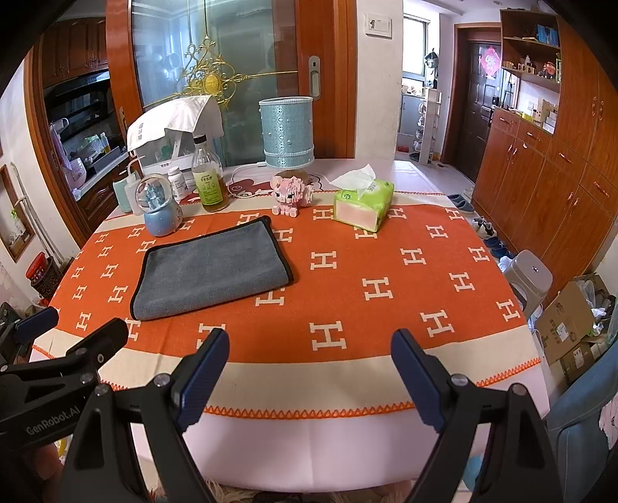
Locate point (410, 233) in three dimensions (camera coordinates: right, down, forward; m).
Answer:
(0.218, -0.071, 0.476)

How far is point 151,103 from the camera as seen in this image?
58.4cm

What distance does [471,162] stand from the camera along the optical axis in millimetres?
2283

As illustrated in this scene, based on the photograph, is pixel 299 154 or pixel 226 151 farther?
pixel 226 151

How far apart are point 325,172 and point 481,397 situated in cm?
72.3

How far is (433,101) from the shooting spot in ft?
6.87

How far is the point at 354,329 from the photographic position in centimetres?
33.0

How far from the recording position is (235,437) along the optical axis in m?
0.23

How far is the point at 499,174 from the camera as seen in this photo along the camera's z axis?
1.41 meters

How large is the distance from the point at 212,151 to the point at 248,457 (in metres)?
0.59

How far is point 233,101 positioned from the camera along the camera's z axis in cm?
64.8

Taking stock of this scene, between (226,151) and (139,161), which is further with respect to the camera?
(226,151)

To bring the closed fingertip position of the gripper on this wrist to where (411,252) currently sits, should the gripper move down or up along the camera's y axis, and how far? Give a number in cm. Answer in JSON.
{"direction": "up", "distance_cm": 6.5}

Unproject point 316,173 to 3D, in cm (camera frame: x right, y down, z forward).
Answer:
(2.0, -28.5, 69.2)

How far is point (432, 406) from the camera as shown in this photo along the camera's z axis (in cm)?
7.1

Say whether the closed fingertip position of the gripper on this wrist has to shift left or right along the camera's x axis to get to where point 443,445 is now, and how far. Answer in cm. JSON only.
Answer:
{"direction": "right", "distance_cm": 3.9}

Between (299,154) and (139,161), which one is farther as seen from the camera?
(139,161)

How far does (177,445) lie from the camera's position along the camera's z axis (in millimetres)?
48

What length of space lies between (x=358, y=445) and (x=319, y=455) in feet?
0.16

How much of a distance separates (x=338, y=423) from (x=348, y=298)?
0.631ft

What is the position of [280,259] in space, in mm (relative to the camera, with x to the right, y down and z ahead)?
(-50, -12, 400)

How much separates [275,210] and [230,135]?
1.526ft

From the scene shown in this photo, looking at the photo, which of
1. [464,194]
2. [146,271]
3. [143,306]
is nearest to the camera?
[143,306]

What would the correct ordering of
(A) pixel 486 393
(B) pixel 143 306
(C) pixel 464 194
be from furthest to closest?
(C) pixel 464 194, (B) pixel 143 306, (A) pixel 486 393

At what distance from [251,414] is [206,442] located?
0.08 metres

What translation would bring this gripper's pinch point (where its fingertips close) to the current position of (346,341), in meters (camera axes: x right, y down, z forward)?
(0.050, 0.069, 0.188)

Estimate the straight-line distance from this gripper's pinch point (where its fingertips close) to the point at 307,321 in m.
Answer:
0.22
